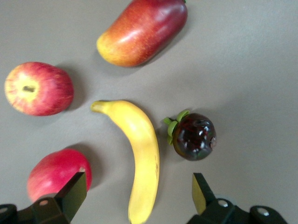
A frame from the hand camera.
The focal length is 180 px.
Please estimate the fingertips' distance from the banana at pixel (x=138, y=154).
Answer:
3.1 inches.
